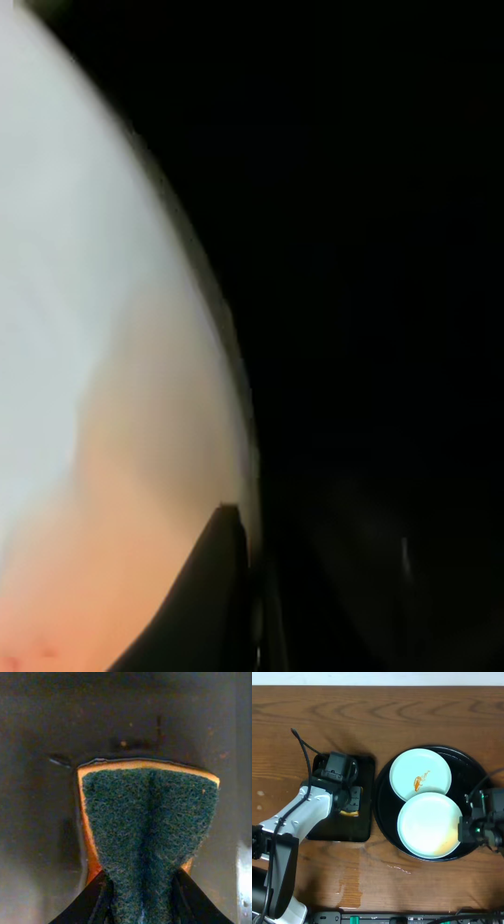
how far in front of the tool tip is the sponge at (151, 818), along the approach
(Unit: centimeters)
roughly 0.7 cm
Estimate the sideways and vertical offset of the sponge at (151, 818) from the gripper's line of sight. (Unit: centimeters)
0.4 cm right and 2.5 cm up
